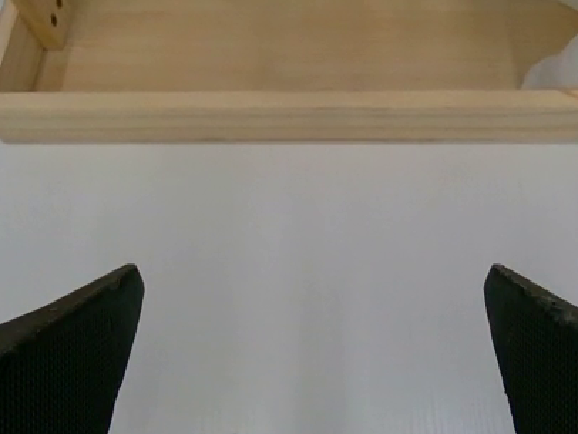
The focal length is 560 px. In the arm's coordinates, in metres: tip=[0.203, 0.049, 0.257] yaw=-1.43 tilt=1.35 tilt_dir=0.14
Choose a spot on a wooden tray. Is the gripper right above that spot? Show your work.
Wooden tray: pixel (164, 19)
Where the gripper would land: (324, 399)
Gap right in the image ~ -0.144 m
Gap up in the image ~ 0.328 m
Image right, in the arm's axes = (cos(yaw), sin(yaw)) = (cos(-1.43), sin(-1.43)) = (0.140, -0.990)
Image up, in the arm's axes = (-sin(yaw), cos(yaw)) = (0.990, 0.140)
Move = gap right * image right + gap up * image up = -0.144 * (0.140, -0.990) + 0.328 * (0.990, 0.140) = (0.305, 0.188) m
Target = tip + move = (0.203, 0.049) + (0.305, 0.188) = (0.508, 0.237) m
Length of the move = sqrt(0.305**2 + 0.188**2) = 0.358 m
Lined up (within 0.02 m)? 0.358 >= 0.02, so no
